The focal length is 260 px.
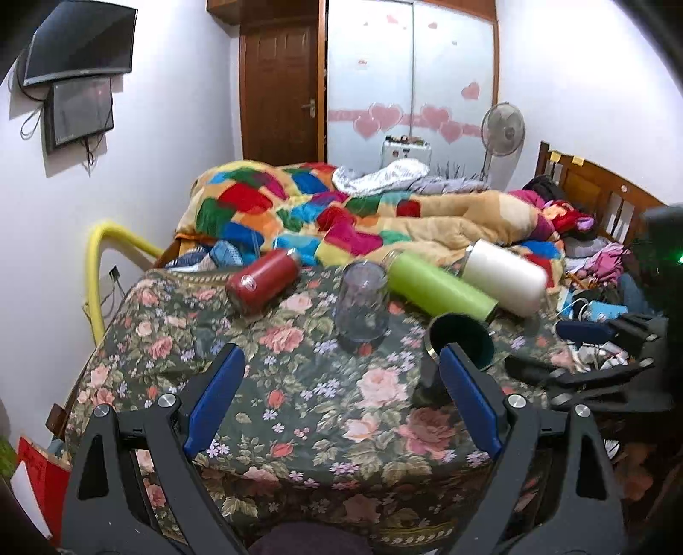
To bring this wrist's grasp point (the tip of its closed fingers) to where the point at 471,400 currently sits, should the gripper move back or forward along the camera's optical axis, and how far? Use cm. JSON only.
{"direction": "back", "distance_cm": 5.1}

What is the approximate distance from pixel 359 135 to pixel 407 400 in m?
2.078

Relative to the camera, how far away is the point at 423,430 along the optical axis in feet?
0.734

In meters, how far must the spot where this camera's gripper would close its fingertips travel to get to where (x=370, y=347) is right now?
0.193

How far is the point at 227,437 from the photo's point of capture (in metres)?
0.213

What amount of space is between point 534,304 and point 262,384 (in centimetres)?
37.3

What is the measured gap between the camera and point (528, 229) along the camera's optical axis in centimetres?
66.6

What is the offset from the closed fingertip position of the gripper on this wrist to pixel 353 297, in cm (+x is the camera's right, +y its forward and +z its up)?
(1.3, 16.1, 1.0)

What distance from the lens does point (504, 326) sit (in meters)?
0.329

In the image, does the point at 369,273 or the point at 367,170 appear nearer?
the point at 369,273

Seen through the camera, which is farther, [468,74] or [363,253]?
[468,74]

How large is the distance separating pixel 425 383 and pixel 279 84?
279.6cm

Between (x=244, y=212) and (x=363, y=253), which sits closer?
(x=363, y=253)

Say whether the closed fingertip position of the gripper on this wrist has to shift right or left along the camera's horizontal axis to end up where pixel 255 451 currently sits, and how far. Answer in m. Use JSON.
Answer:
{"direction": "left", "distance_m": 0.085}

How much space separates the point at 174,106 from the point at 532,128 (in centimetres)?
250.0

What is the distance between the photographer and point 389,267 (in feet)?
1.208

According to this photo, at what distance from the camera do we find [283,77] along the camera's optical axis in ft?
6.606

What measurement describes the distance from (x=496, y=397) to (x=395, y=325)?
271 mm

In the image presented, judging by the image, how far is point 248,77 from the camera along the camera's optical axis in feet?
6.523

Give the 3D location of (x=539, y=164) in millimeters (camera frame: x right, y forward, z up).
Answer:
(1267, 1216, 711)

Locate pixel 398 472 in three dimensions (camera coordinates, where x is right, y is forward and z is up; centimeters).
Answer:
(5.4, 19.1, -18.6)

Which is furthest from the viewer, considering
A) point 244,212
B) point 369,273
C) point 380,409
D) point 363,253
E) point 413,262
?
point 244,212

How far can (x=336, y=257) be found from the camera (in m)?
0.610

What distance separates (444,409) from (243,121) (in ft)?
9.533

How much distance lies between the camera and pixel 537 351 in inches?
11.23

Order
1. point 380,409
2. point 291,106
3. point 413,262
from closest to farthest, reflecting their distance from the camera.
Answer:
point 380,409 < point 413,262 < point 291,106

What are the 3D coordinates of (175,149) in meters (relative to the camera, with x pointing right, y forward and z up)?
(-1.140, 1.379, 0.861)
